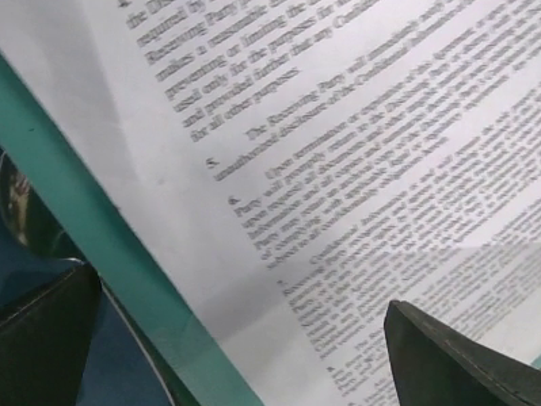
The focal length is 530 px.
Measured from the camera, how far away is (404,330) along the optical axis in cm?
13.2

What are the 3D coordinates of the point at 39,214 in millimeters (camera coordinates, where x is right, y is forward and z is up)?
(-82, 188, -4)

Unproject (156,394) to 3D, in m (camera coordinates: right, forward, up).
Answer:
(-0.053, 0.239, -0.089)

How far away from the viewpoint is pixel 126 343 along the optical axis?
22.3 centimetres

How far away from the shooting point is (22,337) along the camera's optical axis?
107 millimetres

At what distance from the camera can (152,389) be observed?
0.775 ft

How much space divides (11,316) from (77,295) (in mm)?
30

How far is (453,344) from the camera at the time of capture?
4.21 inches

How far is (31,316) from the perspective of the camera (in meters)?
0.12

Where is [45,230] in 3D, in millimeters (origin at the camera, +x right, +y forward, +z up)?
(-82, 190, -10)

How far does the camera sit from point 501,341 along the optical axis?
0.23m

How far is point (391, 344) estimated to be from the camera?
144 millimetres

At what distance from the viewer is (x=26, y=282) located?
190 millimetres
